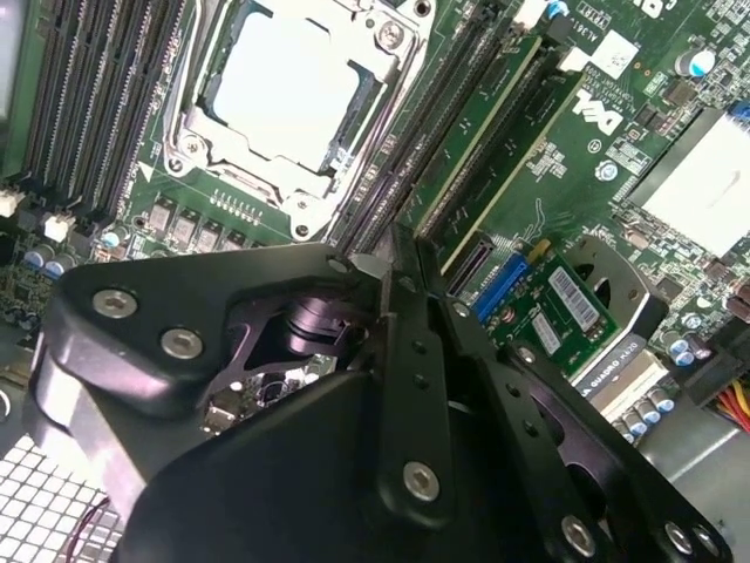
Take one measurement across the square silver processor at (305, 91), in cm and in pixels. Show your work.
True span ≈ 6.9 cm
Opposite edges: (207, 39), (382, 132)
Apparent span = sqrt((382 - 207)^2 + (132 - 39)^2) = 198 px
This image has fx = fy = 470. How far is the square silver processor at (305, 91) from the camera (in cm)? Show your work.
Distance = focal length * true span / apparent span = 470 * 6.9 / 198 = 16.4 cm
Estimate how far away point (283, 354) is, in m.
0.114
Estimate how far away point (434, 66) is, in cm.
16.4
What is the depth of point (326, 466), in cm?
6.8
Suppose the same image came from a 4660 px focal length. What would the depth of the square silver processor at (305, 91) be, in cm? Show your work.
Distance = focal length * true span / apparent span = 4660 * 6.9 / 198 = 162.4 cm
